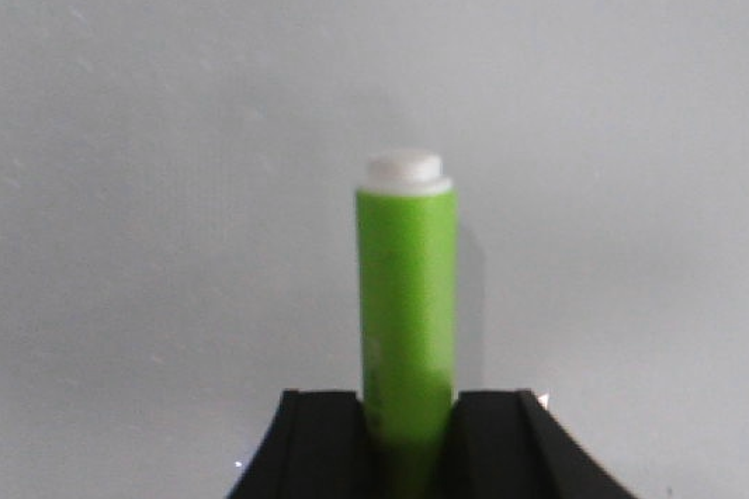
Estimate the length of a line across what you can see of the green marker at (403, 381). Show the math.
Physical span ≈ 1.3 cm
Edges: (363, 381), (453, 381)
Span in the image = 453 - 363 = 90 px
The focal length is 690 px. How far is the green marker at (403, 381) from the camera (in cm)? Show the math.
Depth = focal length * physical span / span in the image = 690 * 1.3 / 90 = 10.0 cm
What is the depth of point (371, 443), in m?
0.105
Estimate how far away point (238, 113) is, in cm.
13.3
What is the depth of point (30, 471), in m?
0.142
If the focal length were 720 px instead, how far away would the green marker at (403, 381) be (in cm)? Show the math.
Depth = focal length * physical span / span in the image = 720 * 1.3 / 90 = 10.4 cm
